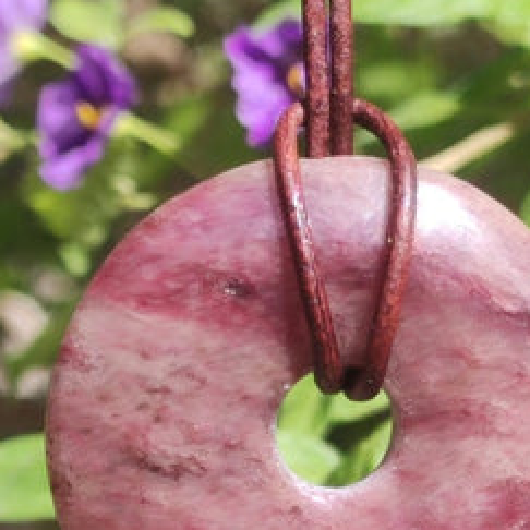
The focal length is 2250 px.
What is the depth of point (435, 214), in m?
0.165
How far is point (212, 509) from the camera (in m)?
0.165
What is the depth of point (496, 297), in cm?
16.4
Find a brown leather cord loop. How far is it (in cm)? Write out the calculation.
Position in the image: (310, 265)
Edge pixels: (354, 103), (358, 400)
Apparent size = √((358 - 354)² + (400 - 103)²) = 297 px
Actual size ≈ 2.1 cm
Depth = focal length · actual size / apparent size = 2250 · 2.1 / 297 = 15.9 cm
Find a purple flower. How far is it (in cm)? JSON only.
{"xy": [1, 27], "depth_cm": 26.3}
